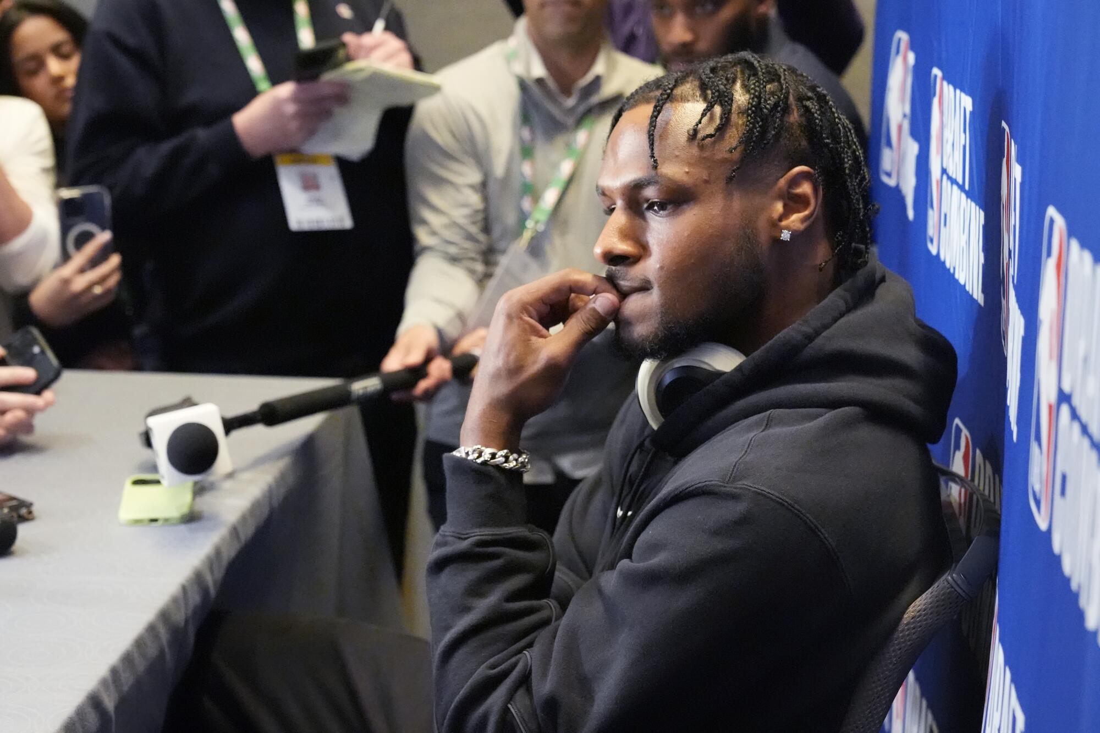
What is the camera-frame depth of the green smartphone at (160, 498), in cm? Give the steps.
Edges: (121, 499), (193, 499)
True size across the view: about 7.8 cm
Size in the image = 193 - 121 = 72 px
Focal length: about 3020 px
Distance = focal length * true size / size in the image = 3020 * 7.8 / 72 = 327.2 cm
